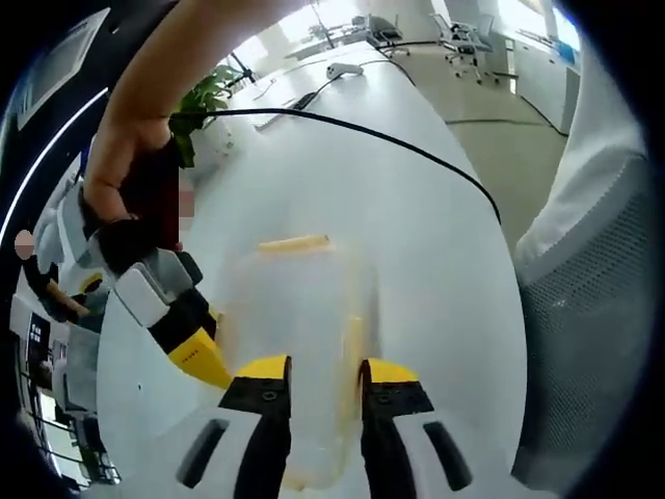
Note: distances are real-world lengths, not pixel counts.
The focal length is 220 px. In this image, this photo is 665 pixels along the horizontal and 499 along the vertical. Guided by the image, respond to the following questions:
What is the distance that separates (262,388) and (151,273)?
8.6 cm

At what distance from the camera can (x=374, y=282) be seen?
0.686 feet

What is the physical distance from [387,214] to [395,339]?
0.442 feet

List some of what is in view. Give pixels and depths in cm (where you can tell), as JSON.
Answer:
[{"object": "green plant", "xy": [204, 104], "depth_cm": 39.4}, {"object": "black cable", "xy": [416, 150]}, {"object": "clear plastic food container", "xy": [300, 313]}]

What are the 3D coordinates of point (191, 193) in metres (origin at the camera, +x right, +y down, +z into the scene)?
(-0.403, -0.182, 0.528)

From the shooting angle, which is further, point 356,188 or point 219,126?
point 219,126

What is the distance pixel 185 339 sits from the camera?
100 mm

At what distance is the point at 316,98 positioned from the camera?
19.93 inches

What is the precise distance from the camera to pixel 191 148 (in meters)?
0.414

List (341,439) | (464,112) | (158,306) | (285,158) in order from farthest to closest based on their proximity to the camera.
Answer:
1. (464,112)
2. (285,158)
3. (341,439)
4. (158,306)

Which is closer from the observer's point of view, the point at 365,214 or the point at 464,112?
the point at 365,214

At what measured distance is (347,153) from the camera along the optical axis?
1.044ft

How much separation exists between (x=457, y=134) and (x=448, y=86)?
3.632ft

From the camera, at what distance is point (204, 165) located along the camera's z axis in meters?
0.507

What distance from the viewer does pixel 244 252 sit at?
0.992 feet

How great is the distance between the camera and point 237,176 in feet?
1.430

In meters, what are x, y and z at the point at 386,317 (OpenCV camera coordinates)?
(0.050, 0.055, 0.189)

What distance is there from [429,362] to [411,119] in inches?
14.25
